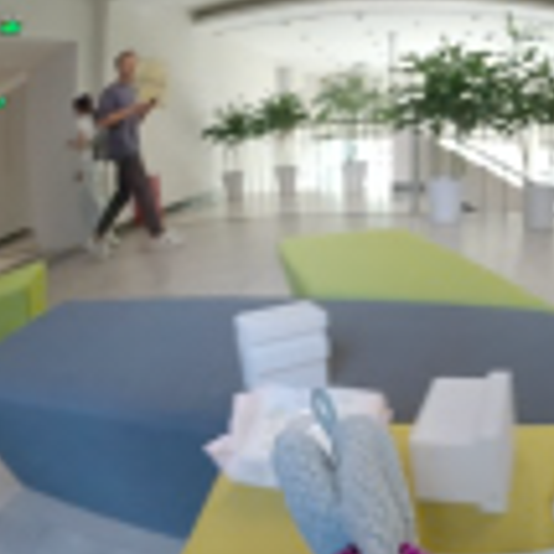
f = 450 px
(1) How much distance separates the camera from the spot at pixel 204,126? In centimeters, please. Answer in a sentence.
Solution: Relative to the camera, the spot at pixel 204,126 sits at a depth of 678.2 centimeters.
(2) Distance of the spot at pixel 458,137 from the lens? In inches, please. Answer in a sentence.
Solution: Relative to the camera, the spot at pixel 458,137 sits at a depth of 148.4 inches.
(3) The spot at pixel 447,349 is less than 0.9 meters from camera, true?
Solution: Yes
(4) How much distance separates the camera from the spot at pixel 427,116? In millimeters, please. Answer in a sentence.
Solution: The distance from the camera to the spot at pixel 427,116 is 3677 millimeters.
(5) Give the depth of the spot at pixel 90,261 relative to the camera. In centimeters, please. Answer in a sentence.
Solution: Looking through the camera, the spot at pixel 90,261 is about 403.8 centimeters away.
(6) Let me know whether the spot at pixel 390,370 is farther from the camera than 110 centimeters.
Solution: No
